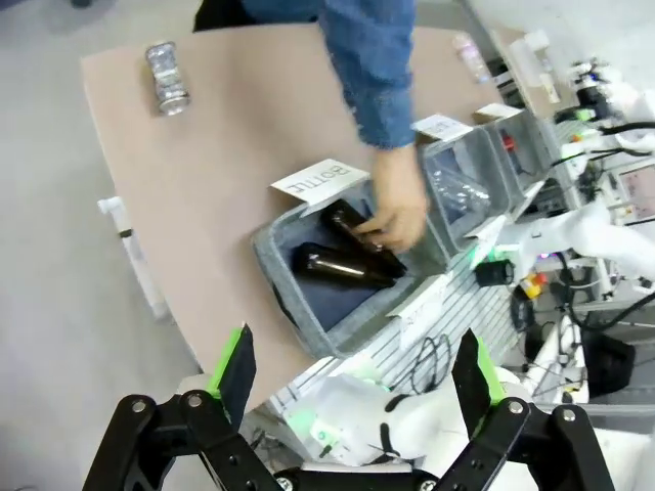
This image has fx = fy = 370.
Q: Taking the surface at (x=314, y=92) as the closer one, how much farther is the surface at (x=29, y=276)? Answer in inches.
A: 13
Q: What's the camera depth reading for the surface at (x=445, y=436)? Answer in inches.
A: 18
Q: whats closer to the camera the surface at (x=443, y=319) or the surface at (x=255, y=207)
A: surface at (x=255, y=207)
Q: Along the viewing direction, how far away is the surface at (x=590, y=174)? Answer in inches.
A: 76
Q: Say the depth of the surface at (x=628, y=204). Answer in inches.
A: 84
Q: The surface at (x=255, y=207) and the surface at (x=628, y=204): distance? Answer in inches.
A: 114
